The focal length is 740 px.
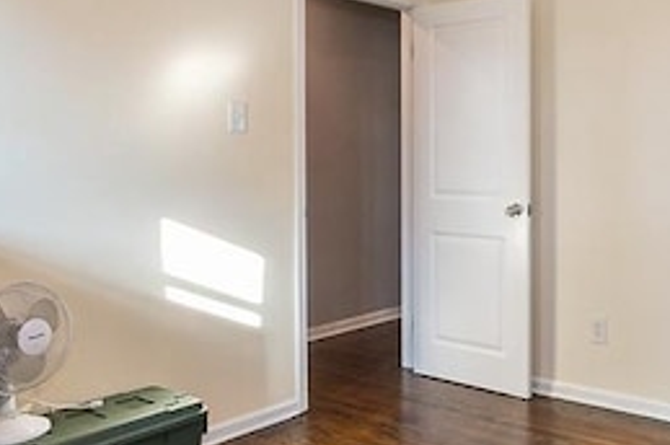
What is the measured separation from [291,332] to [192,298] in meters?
0.53

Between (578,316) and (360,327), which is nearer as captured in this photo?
(578,316)

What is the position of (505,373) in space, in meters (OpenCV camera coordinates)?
(0.88, 0.77, 3.73)

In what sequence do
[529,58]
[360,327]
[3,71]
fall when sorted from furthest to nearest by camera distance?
[360,327] → [529,58] → [3,71]

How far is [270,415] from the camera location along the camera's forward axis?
3.58m

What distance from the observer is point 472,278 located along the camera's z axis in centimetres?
390

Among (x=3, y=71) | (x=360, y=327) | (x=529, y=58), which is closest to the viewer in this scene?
(x=3, y=71)

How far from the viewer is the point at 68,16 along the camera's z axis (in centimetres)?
292

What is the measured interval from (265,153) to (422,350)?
1477mm

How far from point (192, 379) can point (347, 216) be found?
2308 millimetres

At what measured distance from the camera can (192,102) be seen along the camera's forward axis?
3.26 meters

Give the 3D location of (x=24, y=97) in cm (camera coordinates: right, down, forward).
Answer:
(-100, -44, 285)

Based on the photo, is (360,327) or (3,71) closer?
(3,71)

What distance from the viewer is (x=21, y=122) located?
2847 mm

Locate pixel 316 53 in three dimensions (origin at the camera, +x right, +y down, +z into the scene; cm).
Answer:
(-8, -115, 511)

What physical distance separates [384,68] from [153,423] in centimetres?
342

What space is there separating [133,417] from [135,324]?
1.52 ft

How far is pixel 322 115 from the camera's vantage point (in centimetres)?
523

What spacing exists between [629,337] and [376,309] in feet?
8.34

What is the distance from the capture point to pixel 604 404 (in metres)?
3.43

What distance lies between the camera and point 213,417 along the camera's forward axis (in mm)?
3408

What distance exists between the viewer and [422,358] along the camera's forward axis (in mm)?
4204

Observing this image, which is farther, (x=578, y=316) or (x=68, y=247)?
(x=578, y=316)
